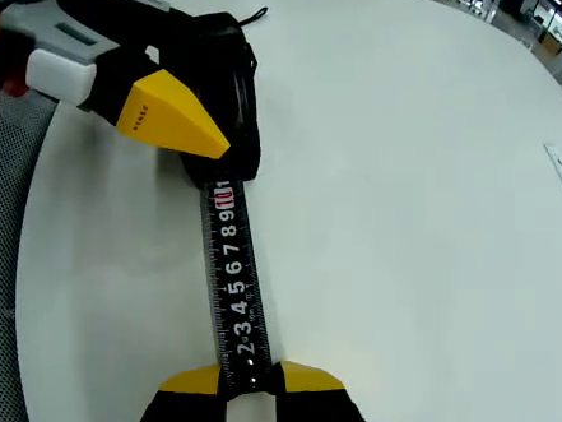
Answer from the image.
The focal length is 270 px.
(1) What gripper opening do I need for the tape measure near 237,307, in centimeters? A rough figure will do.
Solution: About 2 cm.
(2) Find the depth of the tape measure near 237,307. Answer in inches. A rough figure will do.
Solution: 5 in from the camera.
